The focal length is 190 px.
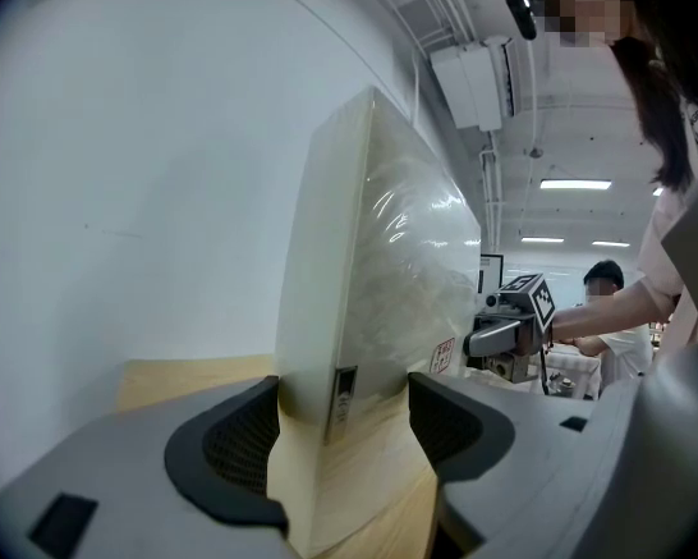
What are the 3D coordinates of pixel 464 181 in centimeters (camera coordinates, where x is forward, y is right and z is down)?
(246.2, 173.6, -148.4)

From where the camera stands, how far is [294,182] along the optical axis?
493 mm

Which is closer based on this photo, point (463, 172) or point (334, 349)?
point (334, 349)

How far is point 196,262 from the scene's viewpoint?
33.6 cm

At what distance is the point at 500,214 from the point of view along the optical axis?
288.0 cm

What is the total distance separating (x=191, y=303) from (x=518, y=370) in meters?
0.584

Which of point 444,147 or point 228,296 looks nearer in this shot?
point 228,296

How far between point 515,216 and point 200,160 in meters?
5.594

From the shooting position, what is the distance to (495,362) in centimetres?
23.5

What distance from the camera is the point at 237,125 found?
1.139 feet

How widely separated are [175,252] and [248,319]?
0.222 metres

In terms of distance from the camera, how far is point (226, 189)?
0.364m

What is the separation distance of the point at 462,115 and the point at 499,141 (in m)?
1.327

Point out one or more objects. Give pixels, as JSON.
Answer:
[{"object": "box", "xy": [362, 276]}]

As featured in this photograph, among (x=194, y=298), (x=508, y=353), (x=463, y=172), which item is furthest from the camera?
(x=463, y=172)

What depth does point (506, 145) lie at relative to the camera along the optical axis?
2.018m

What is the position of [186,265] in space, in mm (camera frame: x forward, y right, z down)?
(321, -328, -29)

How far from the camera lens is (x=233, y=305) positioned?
1.329 ft
